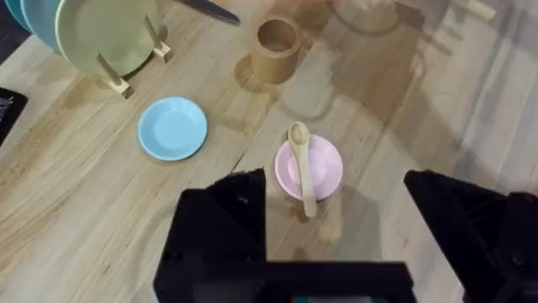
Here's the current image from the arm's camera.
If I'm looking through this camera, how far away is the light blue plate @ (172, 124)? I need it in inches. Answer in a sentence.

Seen from the camera, the light blue plate @ (172, 124) lies at a depth of 14.3 inches.

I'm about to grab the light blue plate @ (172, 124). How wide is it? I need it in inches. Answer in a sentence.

The physical width of the light blue plate @ (172, 124) comes out to 3.1 inches.

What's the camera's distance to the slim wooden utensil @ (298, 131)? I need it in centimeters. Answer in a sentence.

The range from the camera to the slim wooden utensil @ (298, 131) is 36.4 centimeters.

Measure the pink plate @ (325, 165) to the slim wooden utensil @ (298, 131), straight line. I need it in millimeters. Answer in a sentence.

The real-world distance between the pink plate @ (325, 165) and the slim wooden utensil @ (298, 131) is approximately 51 millimeters.

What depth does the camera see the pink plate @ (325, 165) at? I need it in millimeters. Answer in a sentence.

From where the picture was taken, the pink plate @ (325, 165) is about 358 millimeters away.

